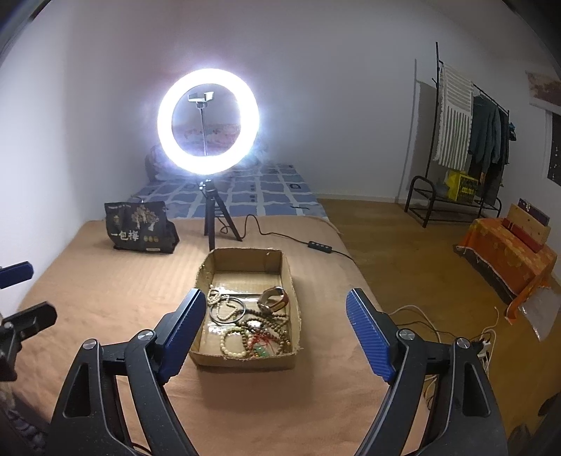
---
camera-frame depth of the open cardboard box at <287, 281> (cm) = 41
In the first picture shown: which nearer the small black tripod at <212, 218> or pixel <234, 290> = pixel <234, 290>
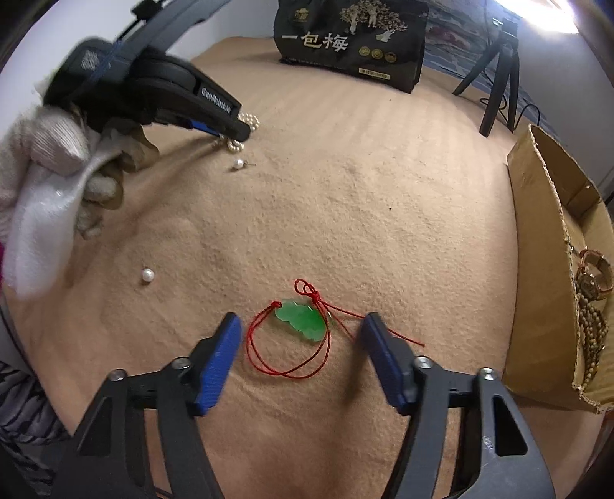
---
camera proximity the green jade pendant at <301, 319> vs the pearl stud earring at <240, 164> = green jade pendant
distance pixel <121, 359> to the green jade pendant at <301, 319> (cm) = 13
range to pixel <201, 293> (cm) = 13
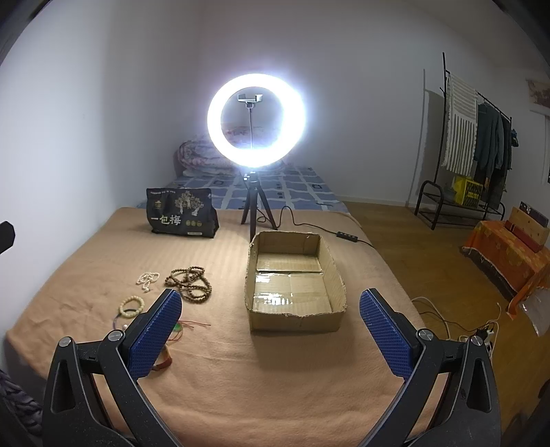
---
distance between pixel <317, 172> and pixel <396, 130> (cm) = 92
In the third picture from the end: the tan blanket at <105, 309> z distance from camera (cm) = 35
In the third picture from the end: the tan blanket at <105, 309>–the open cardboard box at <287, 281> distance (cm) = 41
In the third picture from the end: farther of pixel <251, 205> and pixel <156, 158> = pixel <156, 158>
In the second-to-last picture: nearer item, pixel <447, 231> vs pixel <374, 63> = pixel <447, 231>
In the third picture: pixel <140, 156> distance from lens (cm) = 87
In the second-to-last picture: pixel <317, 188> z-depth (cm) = 16
